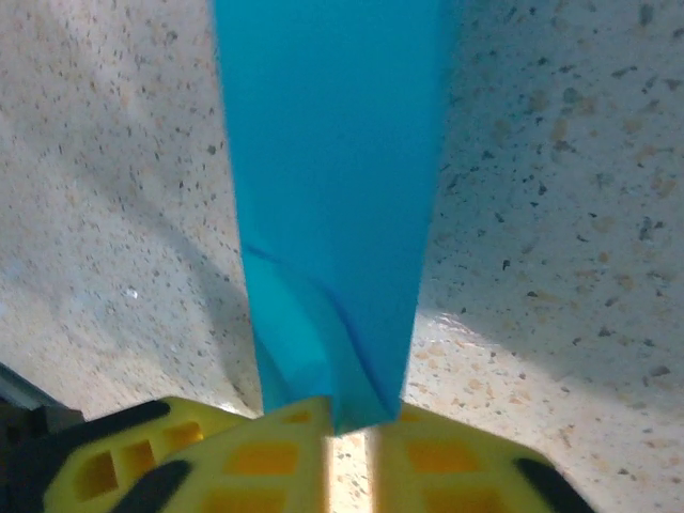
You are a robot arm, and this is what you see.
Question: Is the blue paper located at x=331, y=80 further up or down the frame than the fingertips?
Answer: Up.

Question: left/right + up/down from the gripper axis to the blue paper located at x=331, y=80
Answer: Left by 4 mm / up by 67 mm.

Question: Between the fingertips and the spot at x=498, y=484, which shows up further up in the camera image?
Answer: The fingertips.

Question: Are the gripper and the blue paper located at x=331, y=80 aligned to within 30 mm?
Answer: No.

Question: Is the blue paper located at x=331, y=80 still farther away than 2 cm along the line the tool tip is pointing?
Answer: Yes.

